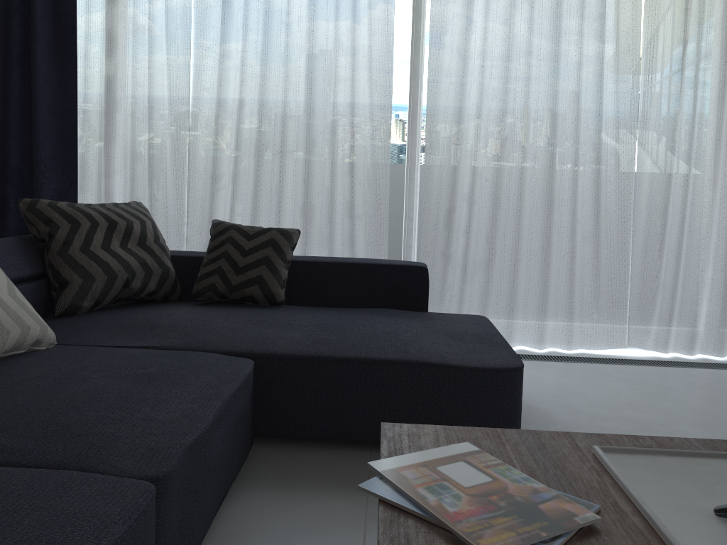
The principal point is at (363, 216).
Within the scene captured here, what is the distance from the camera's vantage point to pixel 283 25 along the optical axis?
3420 mm

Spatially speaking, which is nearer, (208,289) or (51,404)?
(51,404)

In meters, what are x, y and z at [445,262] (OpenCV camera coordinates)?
(0.44, 0.24, 3.33)

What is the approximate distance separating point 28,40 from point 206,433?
2.94 metres

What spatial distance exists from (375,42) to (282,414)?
2.14 m

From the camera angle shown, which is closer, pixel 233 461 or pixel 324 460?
pixel 233 461

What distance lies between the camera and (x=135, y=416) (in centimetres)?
136

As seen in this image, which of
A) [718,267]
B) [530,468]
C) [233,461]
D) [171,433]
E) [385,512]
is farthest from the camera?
[718,267]

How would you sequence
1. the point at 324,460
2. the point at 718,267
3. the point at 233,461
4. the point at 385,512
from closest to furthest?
1. the point at 385,512
2. the point at 233,461
3. the point at 324,460
4. the point at 718,267

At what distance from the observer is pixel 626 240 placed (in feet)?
10.9

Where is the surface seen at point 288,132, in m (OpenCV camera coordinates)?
(-0.41, -0.46, 3.43)

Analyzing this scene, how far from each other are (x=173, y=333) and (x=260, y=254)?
0.65 meters

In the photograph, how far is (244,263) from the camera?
2.64m

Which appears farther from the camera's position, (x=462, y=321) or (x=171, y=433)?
(x=462, y=321)

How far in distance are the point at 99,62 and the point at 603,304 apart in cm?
305

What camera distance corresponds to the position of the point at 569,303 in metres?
3.34

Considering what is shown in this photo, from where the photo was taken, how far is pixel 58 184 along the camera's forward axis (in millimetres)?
3426

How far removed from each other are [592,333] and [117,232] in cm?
243

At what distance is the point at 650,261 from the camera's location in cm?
332

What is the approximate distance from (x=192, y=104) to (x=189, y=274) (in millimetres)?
1082

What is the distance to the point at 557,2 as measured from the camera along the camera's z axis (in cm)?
325

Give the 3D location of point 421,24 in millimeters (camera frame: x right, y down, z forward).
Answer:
(318, -1057, 3449)

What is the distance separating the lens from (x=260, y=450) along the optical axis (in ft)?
6.40
